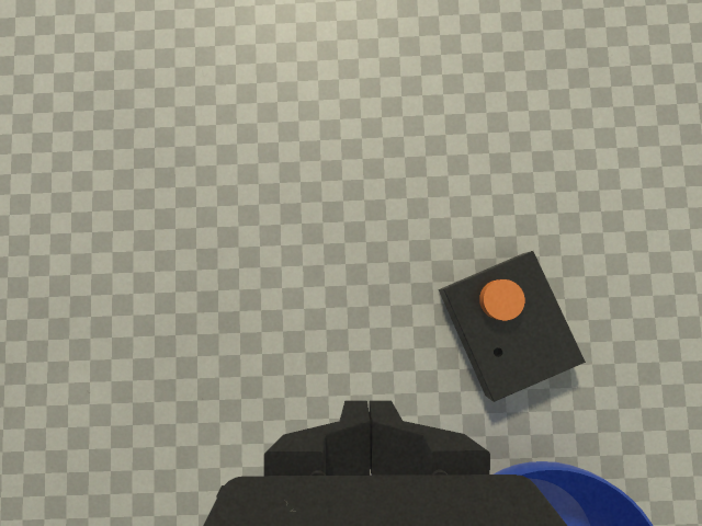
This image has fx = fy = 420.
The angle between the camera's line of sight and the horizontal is 85°.
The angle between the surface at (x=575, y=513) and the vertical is 90°.
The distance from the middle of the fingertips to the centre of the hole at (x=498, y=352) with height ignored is 0.072 meters.
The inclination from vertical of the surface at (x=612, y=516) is 37°.
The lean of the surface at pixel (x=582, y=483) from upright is 37°.
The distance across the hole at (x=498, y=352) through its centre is 0.005 meters.
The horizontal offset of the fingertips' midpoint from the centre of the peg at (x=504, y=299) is 0.086 meters.
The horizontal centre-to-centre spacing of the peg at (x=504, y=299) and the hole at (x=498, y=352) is 0.027 meters.
